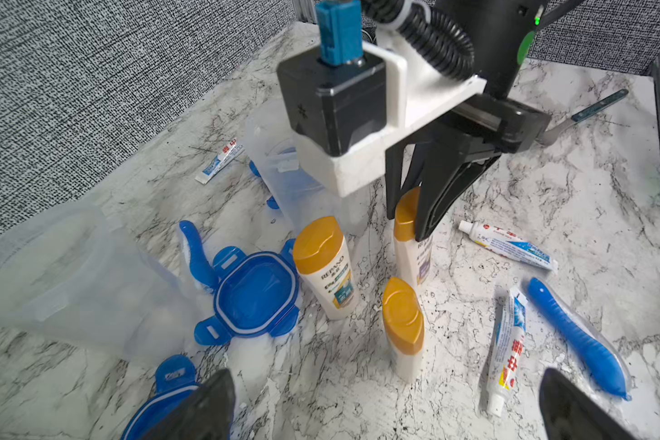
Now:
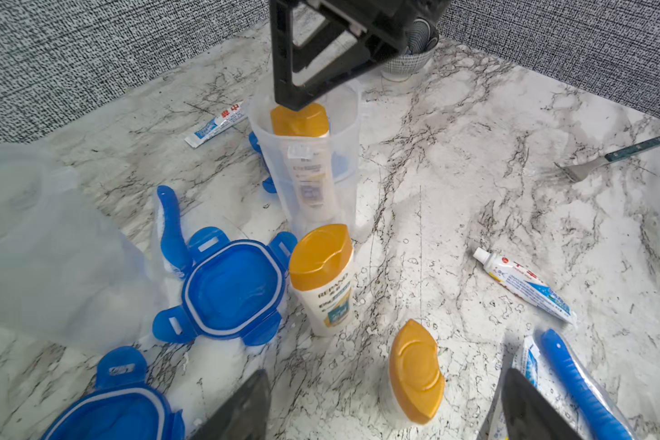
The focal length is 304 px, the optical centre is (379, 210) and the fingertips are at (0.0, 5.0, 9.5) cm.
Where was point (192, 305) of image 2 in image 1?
[224, 313]
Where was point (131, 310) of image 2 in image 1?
[175, 324]
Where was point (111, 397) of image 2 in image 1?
[170, 396]
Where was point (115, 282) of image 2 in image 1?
[160, 303]
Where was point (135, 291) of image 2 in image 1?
[176, 309]
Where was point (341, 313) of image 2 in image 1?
[346, 293]
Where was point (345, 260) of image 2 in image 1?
[338, 243]
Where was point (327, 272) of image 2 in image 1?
[324, 255]
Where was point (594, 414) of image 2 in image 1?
[579, 342]
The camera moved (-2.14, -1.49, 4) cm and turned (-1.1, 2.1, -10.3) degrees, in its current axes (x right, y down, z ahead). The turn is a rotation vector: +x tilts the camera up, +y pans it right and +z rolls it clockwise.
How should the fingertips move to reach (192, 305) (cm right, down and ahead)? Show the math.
In image 1: (224, 313)
Lens distortion: small, but non-square pixels can throw off triangulation
Depth by eye ~ 25.5 cm
Right of the camera ~ -15.7 cm
Down from the camera ~ 7.5 cm
Offset = (right, down, depth) - fingertips = (-15.7, 7.5, 25.5) - (0.0, 5.0, 9.5) = (-15.7, 2.5, 16.0) cm
Is that point where the fingertips would close? no
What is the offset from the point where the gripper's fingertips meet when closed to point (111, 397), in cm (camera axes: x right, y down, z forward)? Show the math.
In image 1: (170, 396)
Lens distortion: small
Without the rotation = (170, 396) rotated by (1.1, -2.1, 10.3) degrees = (125, 351)
Parallax in y = 351 - 397 = -46 px
Pixels from centre = 351 - 210 = 141 px
Depth = (focal length * move down - pixels from centre * move ahead) / parallax = (304 * (-1.49) - 141 * 4) / (-46) = (-452.96 - 564) / (-46) = -1016.96 / (-46) = 22.1 cm
Right of the camera ~ -19.6 cm
Down from the camera ~ 12.7 cm
Offset = (right, down, depth) - fingertips = (-19.6, 12.7, 22.1) - (0.0, 5.0, 9.5) = (-19.6, 7.7, 12.6) cm
Is that point where the fingertips would close? no
